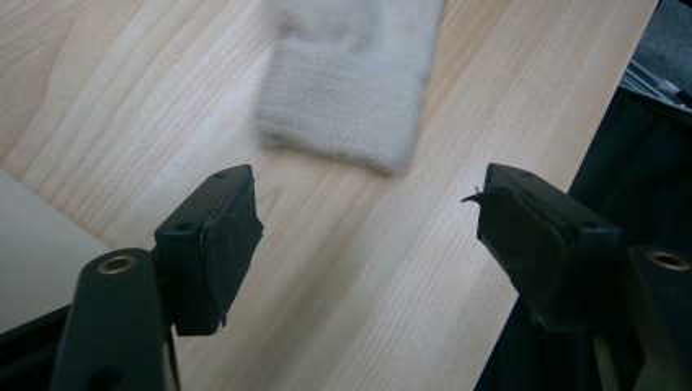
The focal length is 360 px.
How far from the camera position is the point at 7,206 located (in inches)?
5.75

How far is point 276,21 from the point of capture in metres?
0.191

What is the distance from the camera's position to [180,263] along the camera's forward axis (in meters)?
0.071

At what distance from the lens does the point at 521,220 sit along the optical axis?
0.286ft

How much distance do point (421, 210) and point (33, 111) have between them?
0.616 ft

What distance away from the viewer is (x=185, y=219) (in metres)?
0.076

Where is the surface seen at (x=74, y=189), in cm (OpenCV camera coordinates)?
(-12.0, -0.3, 15.5)

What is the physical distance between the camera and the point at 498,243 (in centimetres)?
9.8

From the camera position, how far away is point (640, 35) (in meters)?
0.227

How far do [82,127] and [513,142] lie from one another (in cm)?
21.6

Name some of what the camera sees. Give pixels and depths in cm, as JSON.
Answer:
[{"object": "glove", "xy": [343, 109], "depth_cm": 17.3}]

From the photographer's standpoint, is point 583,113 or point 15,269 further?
point 583,113

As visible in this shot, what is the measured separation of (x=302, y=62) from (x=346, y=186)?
66 mm

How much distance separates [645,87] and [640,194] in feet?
3.634

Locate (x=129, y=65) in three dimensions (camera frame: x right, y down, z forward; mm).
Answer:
(-107, -64, 173)

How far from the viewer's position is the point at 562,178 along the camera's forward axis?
0.637 feet

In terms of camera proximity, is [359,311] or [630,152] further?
[630,152]
